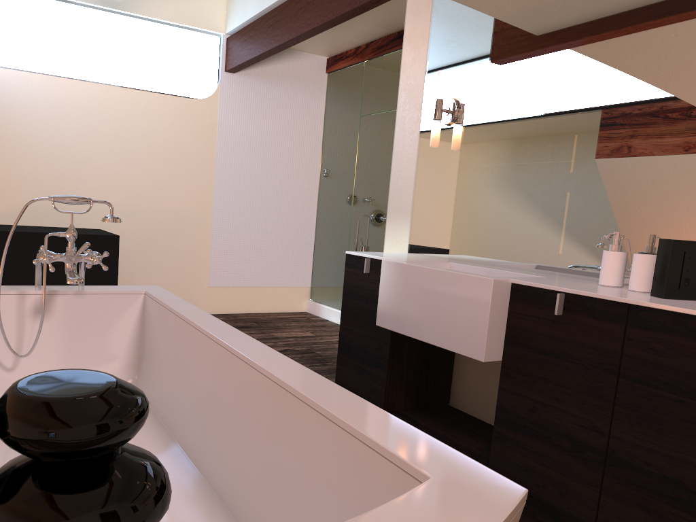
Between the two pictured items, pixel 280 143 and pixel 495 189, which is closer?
pixel 495 189

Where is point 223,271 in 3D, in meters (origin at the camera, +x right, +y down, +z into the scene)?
(-1.17, -0.13, 5.63)

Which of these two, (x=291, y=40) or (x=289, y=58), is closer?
(x=291, y=40)

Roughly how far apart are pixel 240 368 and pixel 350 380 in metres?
1.31

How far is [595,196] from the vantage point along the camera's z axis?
2.07 m

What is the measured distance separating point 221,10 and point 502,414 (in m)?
4.72

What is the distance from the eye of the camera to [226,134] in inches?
215

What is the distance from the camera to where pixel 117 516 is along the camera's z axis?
48 centimetres

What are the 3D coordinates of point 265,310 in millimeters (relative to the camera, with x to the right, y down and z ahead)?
(-813, 248, 5927)

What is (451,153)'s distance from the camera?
8.90 ft

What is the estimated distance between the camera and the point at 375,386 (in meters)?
2.58

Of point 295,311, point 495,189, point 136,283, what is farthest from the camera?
point 295,311

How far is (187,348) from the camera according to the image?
1900mm

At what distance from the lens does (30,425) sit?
0.46 m

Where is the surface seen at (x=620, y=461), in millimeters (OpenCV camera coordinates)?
(722, 466, 1594)

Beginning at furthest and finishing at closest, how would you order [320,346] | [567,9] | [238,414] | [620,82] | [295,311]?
[295,311] > [320,346] > [567,9] > [620,82] > [238,414]

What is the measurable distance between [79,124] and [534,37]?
385 centimetres

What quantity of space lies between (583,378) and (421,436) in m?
0.86

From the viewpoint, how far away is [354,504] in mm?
1033

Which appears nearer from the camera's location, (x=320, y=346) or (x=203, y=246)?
(x=320, y=346)

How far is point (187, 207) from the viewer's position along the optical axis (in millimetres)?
5379

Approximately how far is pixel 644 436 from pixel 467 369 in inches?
44.2

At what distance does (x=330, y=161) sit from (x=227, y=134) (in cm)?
101
